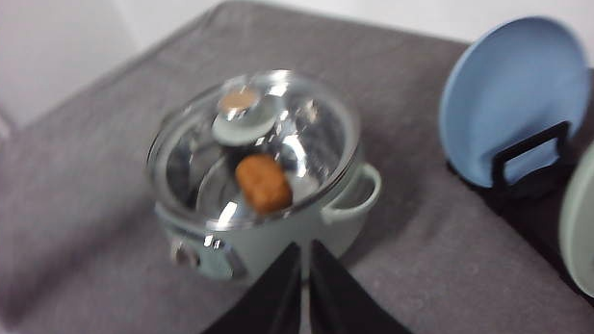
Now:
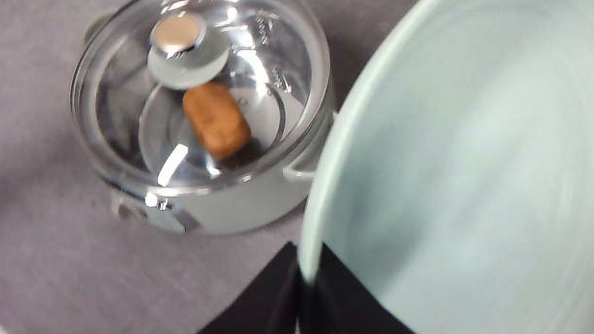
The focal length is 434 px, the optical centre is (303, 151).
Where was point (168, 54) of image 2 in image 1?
[230, 116]
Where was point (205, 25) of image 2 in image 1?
[259, 97]
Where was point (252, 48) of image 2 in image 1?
[295, 133]
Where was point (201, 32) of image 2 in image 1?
[256, 100]
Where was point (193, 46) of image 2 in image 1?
[249, 108]
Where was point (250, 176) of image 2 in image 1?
[290, 210]
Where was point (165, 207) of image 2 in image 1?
[218, 245]
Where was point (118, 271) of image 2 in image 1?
[166, 329]
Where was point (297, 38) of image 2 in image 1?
[332, 113]
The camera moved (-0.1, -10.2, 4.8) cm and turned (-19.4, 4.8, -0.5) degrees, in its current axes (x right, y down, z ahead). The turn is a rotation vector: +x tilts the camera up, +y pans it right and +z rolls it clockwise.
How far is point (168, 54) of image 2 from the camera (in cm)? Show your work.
Same point in image 1: (230, 116)
Lens distortion: small
Corrected for the turn = (230, 116) rotated by (19.4, -4.8, 0.5) degrees = (184, -46)
Shift in y = -46 - 54 = -100 px
Pixels from centre = -46 - 151 = -197 px
Depth = (focal length * move down - pixels from centre * move ahead) / shift = (434 * (-10.2) - (-197) * 4.8) / (-100) = (-4426.8 - (-945.6)) / (-100) = -3481.2 / (-100) = 34.8 cm
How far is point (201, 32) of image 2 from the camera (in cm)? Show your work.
Same point in image 1: (256, 100)
Lens distortion: small
Corrected for the turn = (256, 100) rotated by (19.4, -4.8, 0.5) degrees = (213, -64)
Shift in y = -64 - 32 = -96 px
Pixels from centre = -64 - 151 = -215 px
Depth = (focal length * move down - pixels from centre * move ahead) / shift = (434 * (-10.2) - (-215) * 4.8) / (-96) = (-4426.8 - (-1032)) / (-96) = -3394.8 / (-96) = 35.4 cm
